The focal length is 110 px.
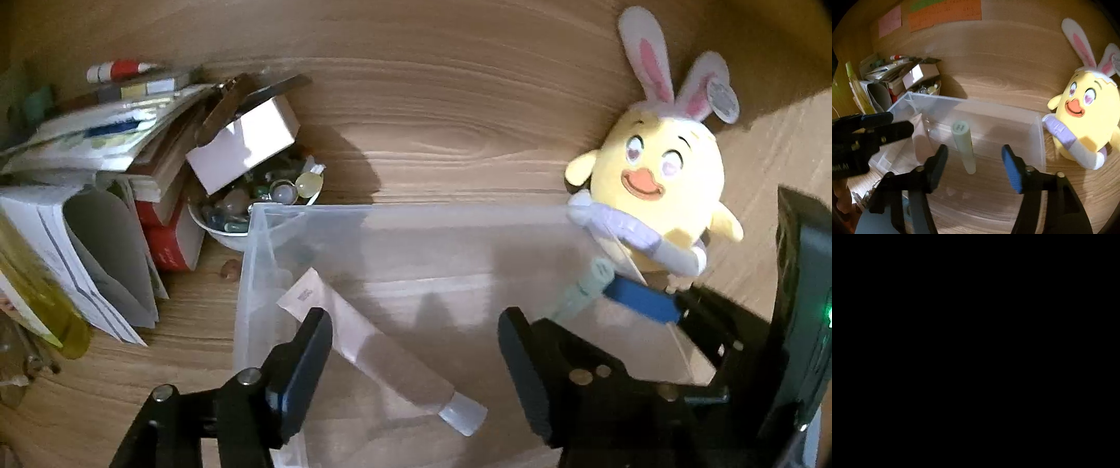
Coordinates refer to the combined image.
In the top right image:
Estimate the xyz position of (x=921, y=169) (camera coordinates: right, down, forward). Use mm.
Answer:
(-40, 38, 73)

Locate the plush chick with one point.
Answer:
[1084,115]

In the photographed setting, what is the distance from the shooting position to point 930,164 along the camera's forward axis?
0.263 feet

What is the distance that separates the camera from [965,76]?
26.7 cm

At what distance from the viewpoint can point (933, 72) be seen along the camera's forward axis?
25.0 centimetres

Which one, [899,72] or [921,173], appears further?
[899,72]

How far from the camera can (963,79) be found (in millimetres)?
274

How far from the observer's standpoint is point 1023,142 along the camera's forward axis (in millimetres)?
195

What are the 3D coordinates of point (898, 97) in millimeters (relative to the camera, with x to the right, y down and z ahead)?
(-202, -59, 246)

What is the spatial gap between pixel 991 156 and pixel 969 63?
0.210 m

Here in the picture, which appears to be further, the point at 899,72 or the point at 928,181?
the point at 899,72

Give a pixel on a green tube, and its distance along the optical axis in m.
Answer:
(964,144), 0.092 m

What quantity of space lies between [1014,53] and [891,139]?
25.2cm

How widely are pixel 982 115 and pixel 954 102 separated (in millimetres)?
50

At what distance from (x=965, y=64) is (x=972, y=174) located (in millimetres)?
235

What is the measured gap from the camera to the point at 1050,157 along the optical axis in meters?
0.172

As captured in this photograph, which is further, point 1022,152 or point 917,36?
point 917,36

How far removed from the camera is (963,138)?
0.086 meters

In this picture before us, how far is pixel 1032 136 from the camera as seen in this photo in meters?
0.154
